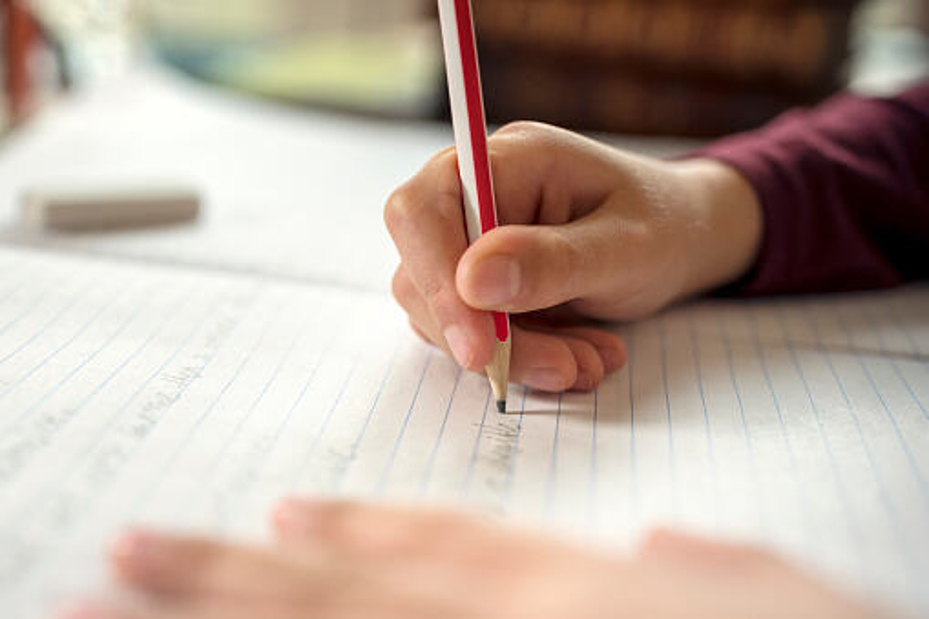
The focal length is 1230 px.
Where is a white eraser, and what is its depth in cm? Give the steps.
Location: (108, 207)
Endpoints: (20, 209), (199, 203)
Size in pixels = √((199 − 20)² + (209 − 203)²) = 179 px
Real size ≈ 5.6 cm
Depth = focal length × real size ÷ size in pixels = 1230 × 5.6 ÷ 179 = 38.5 cm
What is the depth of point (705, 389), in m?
0.29
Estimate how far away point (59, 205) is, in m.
0.37
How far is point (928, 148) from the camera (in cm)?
37.6
